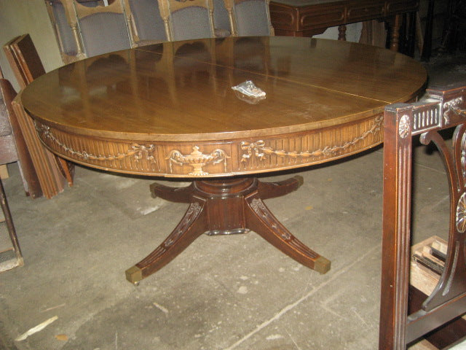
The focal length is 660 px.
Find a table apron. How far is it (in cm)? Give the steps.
Pixel: (216, 152)
Endpoints: (53, 152), (379, 143)
Span in pixels = sqrt((379 - 53)^2 + (152 - 143)^2) = 326 px
True span ≈ 113.9 cm
Distance from the camera = focal length * true span / span in pixels = 660 * 113.9 / 326 = 230.6 cm
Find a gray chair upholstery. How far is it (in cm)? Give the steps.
Pixel: (103, 33)
Endpoints: (82, 34), (127, 32)
Span in pixels = sqrt((127 - 82)^2 + (34 - 32)^2) = 45 px
True span ≈ 28.6 cm
Distance from the camera = focal length * true span / span in pixels = 660 * 28.6 / 45 = 419.5 cm
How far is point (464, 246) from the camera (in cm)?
189.5
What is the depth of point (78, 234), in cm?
336.6
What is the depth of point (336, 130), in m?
2.31
